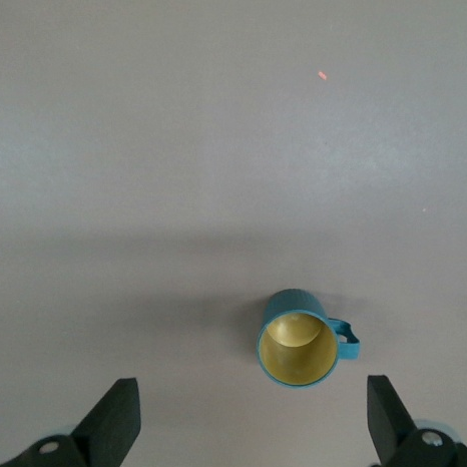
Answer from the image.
Query: I need to know whether the small handle is less than 30 centimetres from the hand's fingertips. Return a boolean.
Result: true
Query: Say whether the arm needs to shift left or right to align with the cup.
Result: right
Query: what's the forward distance to the cup from the fingertips along the gripper's pointing direction
(Unit: cm) Number only.
Result: 30.3
